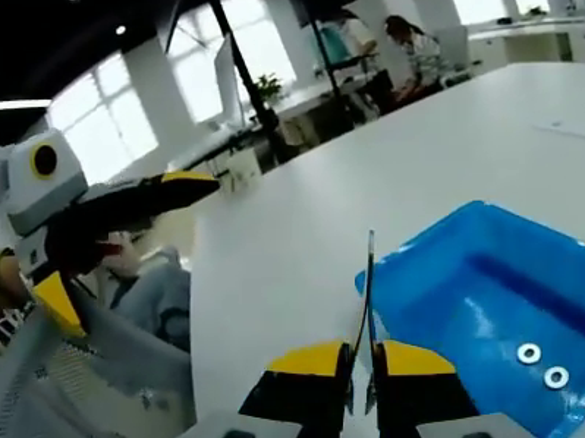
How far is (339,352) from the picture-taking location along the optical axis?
0.304 ft

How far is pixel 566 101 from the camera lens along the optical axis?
38.8cm

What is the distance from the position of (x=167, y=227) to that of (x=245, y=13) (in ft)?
10.228

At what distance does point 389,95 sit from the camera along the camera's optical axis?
7.578 feet

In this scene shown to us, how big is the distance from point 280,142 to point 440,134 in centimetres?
54.6

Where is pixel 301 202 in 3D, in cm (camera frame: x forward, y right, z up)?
(50.5, 1.4, 2.6)

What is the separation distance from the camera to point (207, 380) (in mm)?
256

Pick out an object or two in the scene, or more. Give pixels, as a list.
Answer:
- tweezers [368,286]

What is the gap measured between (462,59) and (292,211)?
2078 millimetres

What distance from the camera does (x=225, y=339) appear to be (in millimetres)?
298

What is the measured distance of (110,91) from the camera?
368.3cm

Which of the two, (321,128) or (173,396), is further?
(321,128)

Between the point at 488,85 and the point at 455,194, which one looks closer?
the point at 455,194

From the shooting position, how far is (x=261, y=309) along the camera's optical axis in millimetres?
315

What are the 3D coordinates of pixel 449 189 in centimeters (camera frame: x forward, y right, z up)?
(34.5, 19.2, 3.5)

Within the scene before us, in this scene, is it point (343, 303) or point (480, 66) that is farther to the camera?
point (480, 66)

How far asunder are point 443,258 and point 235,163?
51.7cm

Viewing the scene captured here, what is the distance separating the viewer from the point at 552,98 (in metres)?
0.424
